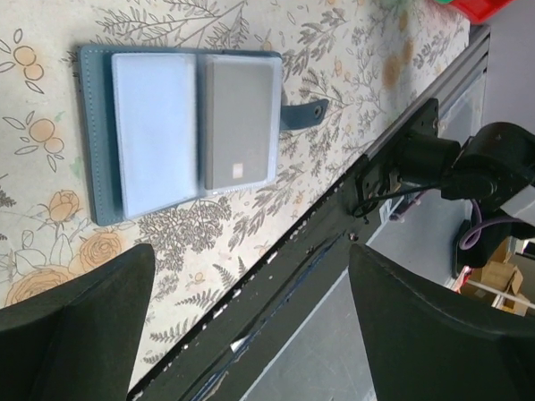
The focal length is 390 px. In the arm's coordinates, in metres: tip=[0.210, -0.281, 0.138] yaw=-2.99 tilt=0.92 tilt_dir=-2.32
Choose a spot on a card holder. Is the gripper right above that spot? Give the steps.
Card holder: pixel (97, 132)
Where the gripper would land: (117, 184)
Offset right in the image ≈ -0.006 m
Offset up in the image ≈ 0.030 m
Image right, in the arm's axes = (cos(yaw), sin(yaw)) = (cos(-2.99), sin(-2.99)) = (-0.989, -0.151)
Image up, in the arm's axes = (-sin(yaw), cos(yaw)) = (0.151, -0.989)
Move = offset right × image right + offset up × image up = -0.006 × (-0.989, -0.151) + 0.030 × (0.151, -0.989) = (0.010, -0.029) m
Target = tip + move = (0.210, -0.281) + (0.010, -0.029) = (0.220, -0.310) m
Length of the move = √(0.010² + (-0.029)²) = 0.031 m
Lined up (within 0.02 m)? 0.031 ≥ 0.02, so no
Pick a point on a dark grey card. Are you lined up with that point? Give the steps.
Dark grey card: pixel (238, 123)
Where the gripper would land: (117, 184)
Offset right in the image ≈ 0.091 m
Offset up in the image ≈ 0.025 m
Image right, in the arm's axes = (cos(yaw), sin(yaw)) = (cos(-2.99), sin(-2.99)) = (-0.989, -0.151)
Image up, in the arm's axes = (-sin(yaw), cos(yaw)) = (0.151, -0.989)
Move = offset right × image right + offset up × image up = 0.091 × (-0.989, -0.151) + 0.025 × (0.151, -0.989) = (-0.086, -0.038) m
Target = tip + move = (0.210, -0.281) + (-0.086, -0.038) = (0.124, -0.319) m
Length of the move = √((-0.086)² + (-0.038)²) = 0.094 m
Lined up (within 0.02 m)? 0.094 ≥ 0.02, so no
